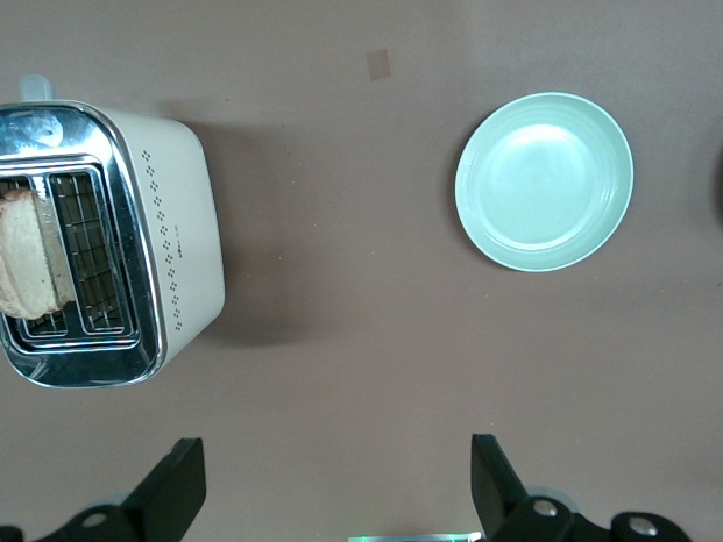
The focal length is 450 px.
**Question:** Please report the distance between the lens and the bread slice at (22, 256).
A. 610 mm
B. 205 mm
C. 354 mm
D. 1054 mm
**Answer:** C. 354 mm

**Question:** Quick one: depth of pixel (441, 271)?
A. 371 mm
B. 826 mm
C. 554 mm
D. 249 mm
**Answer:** C. 554 mm

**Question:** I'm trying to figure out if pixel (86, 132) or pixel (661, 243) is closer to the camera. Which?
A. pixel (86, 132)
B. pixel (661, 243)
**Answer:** A. pixel (86, 132)

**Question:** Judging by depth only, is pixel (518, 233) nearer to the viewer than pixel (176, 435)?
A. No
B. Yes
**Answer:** B. Yes

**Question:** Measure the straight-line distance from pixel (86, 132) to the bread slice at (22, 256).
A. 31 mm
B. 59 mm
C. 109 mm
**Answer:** C. 109 mm

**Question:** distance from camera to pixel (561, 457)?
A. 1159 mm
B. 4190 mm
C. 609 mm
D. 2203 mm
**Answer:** C. 609 mm

